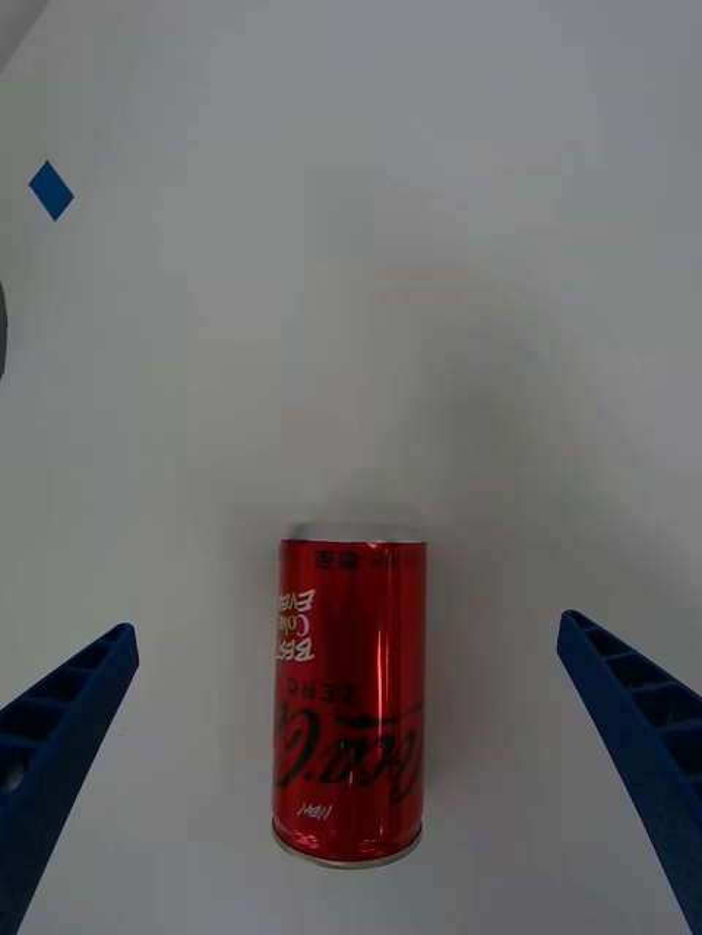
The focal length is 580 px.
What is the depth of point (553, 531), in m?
0.206
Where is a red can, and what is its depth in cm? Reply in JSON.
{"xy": [350, 661], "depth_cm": 17.9}
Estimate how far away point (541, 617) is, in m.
0.204
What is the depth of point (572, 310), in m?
0.211
